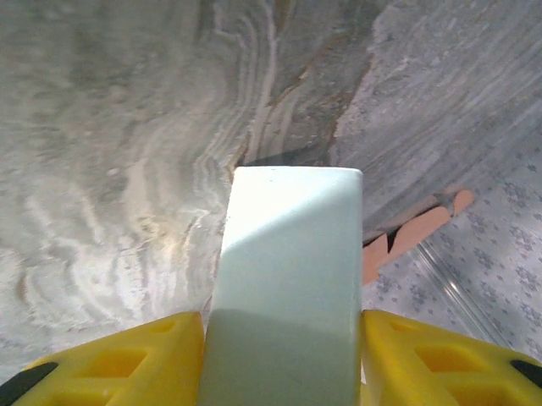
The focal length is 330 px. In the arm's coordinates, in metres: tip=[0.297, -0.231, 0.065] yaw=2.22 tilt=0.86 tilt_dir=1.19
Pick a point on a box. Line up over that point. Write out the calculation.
Box: pixel (288, 262)
Going straight down, the gripper lands at: (200, 188)
Gap right in the image ~ 0.010 m
Gap up in the image ~ 0.013 m, ignoring height (the point only appears below the landing spot because of the viewpoint)
Image right, in the arm's axes = (cos(yaw), sin(yaw)) = (cos(2.22), sin(2.22)) = (-0.605, 0.797)
Image up, in the arm's axes = (-sin(yaw), cos(yaw)) = (-0.797, -0.605)
Move = gap right * image right + gap up * image up = 0.010 * (-0.605, 0.797) + 0.013 * (-0.797, -0.605) = (-0.016, 0.000) m
Goal = tip + move = (0.297, -0.231) + (-0.016, 0.000) = (0.281, -0.231) m
Distance to move = sqrt((-0.016)**2 + 0.000**2) = 0.016 m
Lined up to begin with (within 0.02 m)? 0.016 < 0.02, so yes
